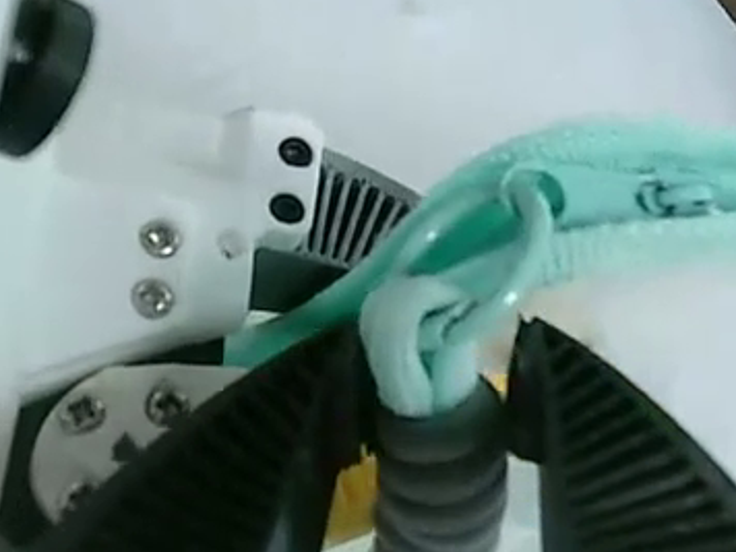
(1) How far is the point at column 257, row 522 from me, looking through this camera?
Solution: Looks like 0.096 metres.
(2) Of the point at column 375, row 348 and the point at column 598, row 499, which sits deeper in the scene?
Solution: That's the point at column 375, row 348.
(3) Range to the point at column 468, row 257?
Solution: Close to 0.131 metres.
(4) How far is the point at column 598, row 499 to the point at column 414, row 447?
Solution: Approximately 0.035 metres.
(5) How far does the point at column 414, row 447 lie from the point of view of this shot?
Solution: Estimated at 0.126 metres.
